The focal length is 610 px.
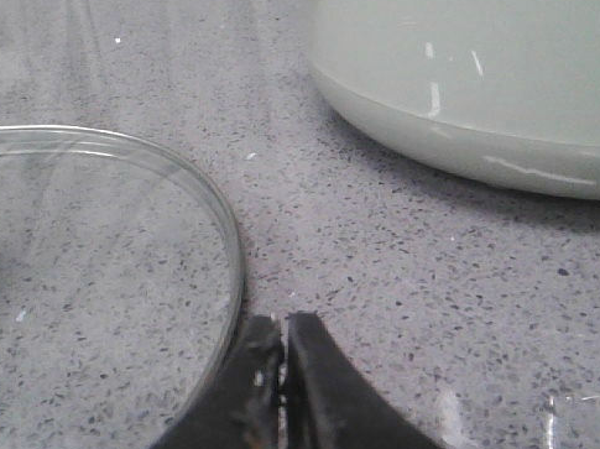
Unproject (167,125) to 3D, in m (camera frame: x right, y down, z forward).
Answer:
(-0.070, -0.052, 0.318)

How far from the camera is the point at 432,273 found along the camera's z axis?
0.686 feet

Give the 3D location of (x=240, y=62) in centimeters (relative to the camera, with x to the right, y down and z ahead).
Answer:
(-3.8, -10.3, 38.6)

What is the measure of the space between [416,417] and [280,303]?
0.192 ft

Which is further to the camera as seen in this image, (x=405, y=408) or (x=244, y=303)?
(x=244, y=303)

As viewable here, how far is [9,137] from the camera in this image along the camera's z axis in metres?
0.312

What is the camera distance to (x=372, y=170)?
0.876 feet

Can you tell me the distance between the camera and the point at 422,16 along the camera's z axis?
19.6 centimetres

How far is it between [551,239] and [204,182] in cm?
14.0

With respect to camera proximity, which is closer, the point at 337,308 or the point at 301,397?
the point at 301,397

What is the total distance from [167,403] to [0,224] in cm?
12.8

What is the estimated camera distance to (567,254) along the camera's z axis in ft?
0.700

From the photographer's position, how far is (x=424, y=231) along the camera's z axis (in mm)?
229

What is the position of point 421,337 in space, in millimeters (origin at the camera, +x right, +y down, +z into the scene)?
(36, 34, 186)

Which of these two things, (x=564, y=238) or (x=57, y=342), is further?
(x=564, y=238)

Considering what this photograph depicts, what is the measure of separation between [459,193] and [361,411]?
0.586 feet

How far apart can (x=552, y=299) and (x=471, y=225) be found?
0.143 feet

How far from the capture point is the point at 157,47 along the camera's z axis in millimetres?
420

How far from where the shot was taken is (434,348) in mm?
182

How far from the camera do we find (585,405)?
164 mm

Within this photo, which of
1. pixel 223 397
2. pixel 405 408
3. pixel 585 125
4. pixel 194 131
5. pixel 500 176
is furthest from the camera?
pixel 194 131

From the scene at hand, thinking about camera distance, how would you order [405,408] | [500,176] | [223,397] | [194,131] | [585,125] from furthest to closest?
[194,131]
[500,176]
[585,125]
[405,408]
[223,397]
